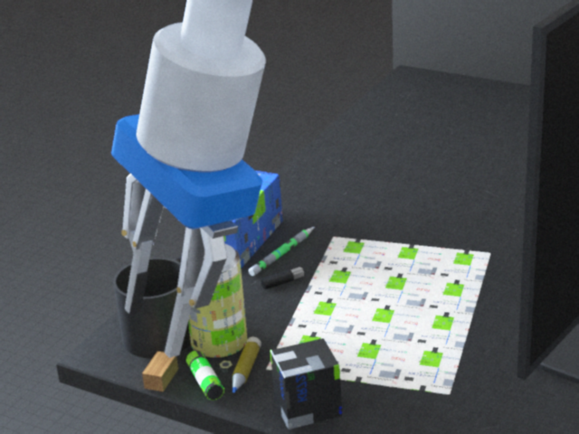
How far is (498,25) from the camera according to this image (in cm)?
197.2

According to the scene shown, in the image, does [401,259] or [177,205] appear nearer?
[177,205]

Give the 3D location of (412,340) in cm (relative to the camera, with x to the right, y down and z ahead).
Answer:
(14.3, 14.4, 139.7)

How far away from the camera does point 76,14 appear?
185.65 inches

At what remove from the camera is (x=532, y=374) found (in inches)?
52.30

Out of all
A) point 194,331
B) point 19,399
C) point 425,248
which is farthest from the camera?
point 19,399

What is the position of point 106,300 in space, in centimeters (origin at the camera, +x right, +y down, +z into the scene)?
(-44.8, 20.4, 293.4)

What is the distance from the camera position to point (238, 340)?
1384mm

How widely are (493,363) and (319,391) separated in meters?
0.22

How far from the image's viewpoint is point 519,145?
5.938ft

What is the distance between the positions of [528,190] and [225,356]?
0.49m

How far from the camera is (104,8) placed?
15.587ft

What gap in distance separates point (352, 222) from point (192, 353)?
368mm

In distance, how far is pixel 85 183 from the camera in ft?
11.40

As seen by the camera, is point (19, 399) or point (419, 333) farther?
point (19, 399)

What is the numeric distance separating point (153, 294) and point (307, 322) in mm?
189

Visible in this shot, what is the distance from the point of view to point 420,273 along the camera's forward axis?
1519 mm
